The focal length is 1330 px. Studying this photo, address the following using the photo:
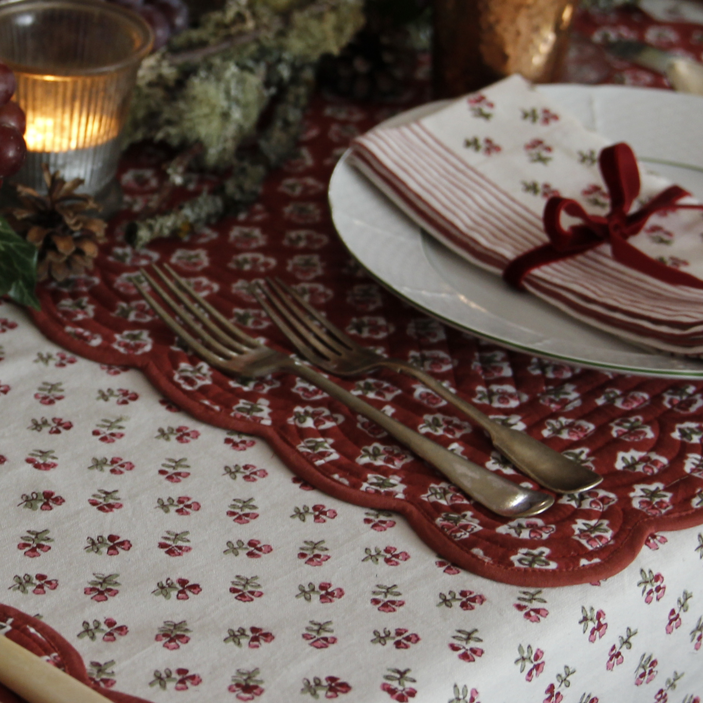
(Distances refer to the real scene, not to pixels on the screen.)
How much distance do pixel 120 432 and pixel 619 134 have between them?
1.34 ft

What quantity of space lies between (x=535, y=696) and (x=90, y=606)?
0.19 m

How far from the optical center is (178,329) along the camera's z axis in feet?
2.33

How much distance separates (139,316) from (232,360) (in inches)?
2.9

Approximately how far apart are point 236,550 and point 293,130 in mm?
378

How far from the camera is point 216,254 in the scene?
2.60 feet

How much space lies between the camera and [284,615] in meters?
0.56

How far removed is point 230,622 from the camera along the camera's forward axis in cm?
55

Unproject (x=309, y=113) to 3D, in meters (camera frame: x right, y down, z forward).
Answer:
(-0.03, -0.17, 0.95)

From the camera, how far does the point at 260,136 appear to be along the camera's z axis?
878 millimetres

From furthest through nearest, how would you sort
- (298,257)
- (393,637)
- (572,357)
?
1. (298,257)
2. (572,357)
3. (393,637)

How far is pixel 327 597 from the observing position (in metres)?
0.57

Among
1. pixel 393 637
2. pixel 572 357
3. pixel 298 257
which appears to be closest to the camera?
pixel 393 637

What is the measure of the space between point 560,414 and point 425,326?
0.10 m

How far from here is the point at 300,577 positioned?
1.89ft

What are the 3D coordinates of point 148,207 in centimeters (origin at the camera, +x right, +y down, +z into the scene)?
(-13, -9, 82)

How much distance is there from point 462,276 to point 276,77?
0.77 feet

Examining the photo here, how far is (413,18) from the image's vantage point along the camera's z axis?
100 cm

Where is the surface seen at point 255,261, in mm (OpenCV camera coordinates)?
(-57, -54, 790)

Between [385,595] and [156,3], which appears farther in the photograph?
[156,3]

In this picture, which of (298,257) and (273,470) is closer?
(273,470)

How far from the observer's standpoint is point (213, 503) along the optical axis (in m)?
0.61

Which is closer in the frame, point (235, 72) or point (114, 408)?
point (114, 408)
